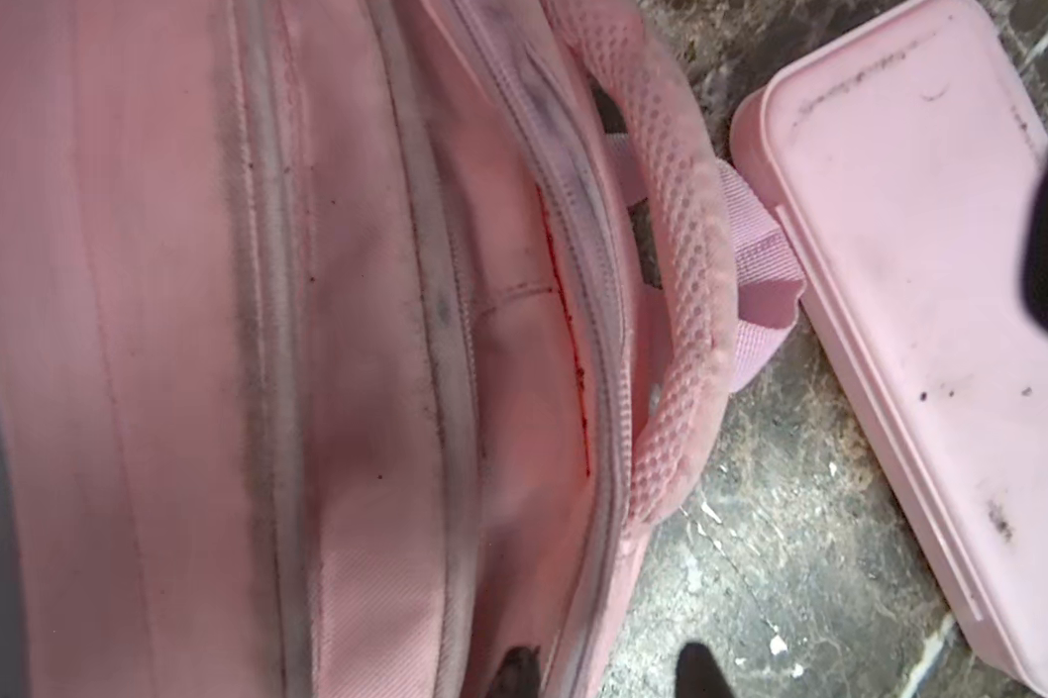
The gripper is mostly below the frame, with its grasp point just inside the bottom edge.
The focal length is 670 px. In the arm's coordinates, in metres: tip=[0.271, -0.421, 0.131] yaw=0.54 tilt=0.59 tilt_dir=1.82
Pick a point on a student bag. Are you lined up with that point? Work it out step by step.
Student bag: pixel (132, 343)
Spot straight below the gripper: (525, 515)
Offset right in the picture ≈ -0.079 m
Offset up in the picture ≈ 0.046 m
Picture right, in the arm's axes = (cos(yaw), sin(yaw)) = (cos(0.54), sin(0.54)) = (0.858, 0.514)
Picture up, in the arm's axes = (-sin(yaw), cos(yaw)) = (-0.514, 0.858)
Move = offset right * picture right + offset up * picture up = -0.079 * (0.858, 0.514) + 0.046 * (-0.514, 0.858) = (-0.091, -0.001) m
New position = tip + move = (0.271, -0.421) + (-0.091, -0.001) = (0.180, -0.422) m
Length of the move = sqrt((-0.091)^2 + (-0.001)^2) = 0.091 m
Lined up (within 0.02 m)? 0.091 >= 0.02, so no
